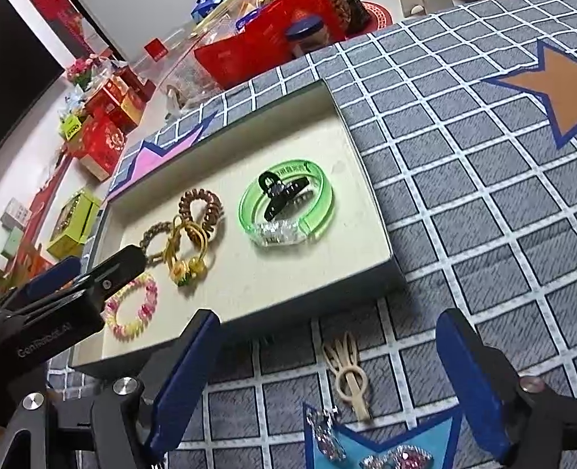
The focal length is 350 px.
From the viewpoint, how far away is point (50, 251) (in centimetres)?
160.7

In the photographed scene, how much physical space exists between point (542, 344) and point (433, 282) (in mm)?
73

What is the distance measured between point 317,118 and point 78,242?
5.600 feet

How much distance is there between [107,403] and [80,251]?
1883 mm

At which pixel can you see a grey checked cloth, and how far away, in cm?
(564, 235), 15.5 cm

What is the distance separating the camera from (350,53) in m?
0.38

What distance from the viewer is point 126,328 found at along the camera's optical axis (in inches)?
11.02

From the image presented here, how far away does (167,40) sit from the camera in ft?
2.69

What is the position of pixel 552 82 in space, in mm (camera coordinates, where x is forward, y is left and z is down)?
(213, -222, -131)

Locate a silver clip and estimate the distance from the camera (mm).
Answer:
[328,436], 160 mm

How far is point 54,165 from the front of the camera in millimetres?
1941

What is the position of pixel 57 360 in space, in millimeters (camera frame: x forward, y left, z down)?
(329, 278, 148)

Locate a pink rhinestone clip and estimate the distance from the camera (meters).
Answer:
[396,459], 0.137 meters

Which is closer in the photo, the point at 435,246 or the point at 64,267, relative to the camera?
the point at 435,246

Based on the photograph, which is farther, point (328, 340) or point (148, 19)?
point (148, 19)

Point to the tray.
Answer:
(280,292)

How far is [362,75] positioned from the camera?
34.4 cm

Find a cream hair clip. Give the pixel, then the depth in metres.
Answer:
[351, 377], 0.177 metres

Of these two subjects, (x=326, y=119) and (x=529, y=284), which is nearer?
(x=529, y=284)

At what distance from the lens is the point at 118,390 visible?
3.05 inches

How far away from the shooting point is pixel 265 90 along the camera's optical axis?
1.390 feet

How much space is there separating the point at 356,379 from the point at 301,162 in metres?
0.17
